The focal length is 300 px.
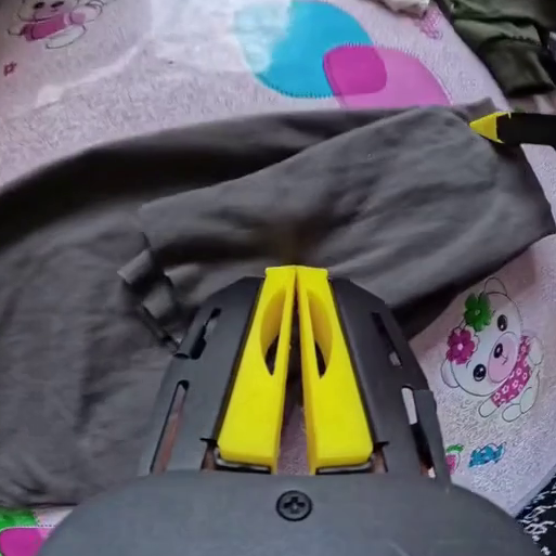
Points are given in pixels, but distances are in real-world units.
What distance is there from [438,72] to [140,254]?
0.38 m

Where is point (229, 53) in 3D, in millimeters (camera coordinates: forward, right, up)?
(240, -47, 210)

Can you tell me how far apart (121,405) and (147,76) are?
26.5 centimetres

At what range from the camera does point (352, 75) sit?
263 mm

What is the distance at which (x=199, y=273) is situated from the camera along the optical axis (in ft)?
0.63

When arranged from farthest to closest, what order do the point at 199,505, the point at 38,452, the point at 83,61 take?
1. the point at 83,61
2. the point at 38,452
3. the point at 199,505

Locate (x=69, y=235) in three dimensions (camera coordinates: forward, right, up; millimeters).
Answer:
(183, -145, 29)

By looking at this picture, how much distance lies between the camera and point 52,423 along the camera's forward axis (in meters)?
0.16

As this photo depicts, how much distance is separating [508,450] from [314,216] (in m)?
0.34

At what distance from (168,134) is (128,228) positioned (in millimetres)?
71

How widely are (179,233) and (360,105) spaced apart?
0.21 metres

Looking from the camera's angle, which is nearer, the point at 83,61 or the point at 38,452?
the point at 38,452

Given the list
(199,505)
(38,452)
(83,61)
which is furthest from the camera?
(83,61)

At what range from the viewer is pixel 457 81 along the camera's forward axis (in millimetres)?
296

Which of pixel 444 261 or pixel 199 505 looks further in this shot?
pixel 444 261

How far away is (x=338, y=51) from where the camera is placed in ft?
0.86

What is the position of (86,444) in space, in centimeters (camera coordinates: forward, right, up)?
(15.9, -12.6, -10.9)

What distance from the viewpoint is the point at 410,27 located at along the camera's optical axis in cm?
29.2

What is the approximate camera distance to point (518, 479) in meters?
0.25

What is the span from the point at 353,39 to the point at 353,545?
0.39m

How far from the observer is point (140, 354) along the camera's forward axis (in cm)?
17.8

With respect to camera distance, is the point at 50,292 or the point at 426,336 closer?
the point at 50,292

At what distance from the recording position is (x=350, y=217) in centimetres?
21.4
